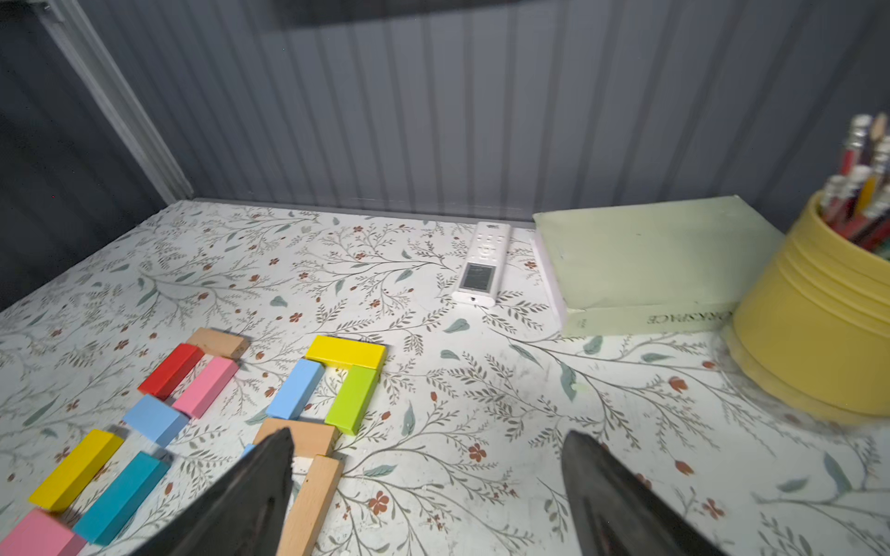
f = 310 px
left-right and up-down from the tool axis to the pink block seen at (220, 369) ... Left 241 millimeters, down 161 millimeters.
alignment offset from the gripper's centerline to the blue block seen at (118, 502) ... Left 268 millimeters, down 195 millimeters.
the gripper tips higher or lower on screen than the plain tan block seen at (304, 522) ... Higher.
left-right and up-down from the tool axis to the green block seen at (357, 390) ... Left 78 millimeters, down 154 millimeters.
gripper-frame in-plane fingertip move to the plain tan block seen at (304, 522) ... Left 101 millimeters, down 185 millimeters.
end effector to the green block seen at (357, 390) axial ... 171 millimeters.
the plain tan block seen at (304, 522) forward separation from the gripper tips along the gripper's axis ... 73 millimeters.
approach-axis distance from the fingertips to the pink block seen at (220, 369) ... 206 millimeters.
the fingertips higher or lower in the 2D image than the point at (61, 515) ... Higher.
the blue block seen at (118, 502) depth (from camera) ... 266 millimeters.
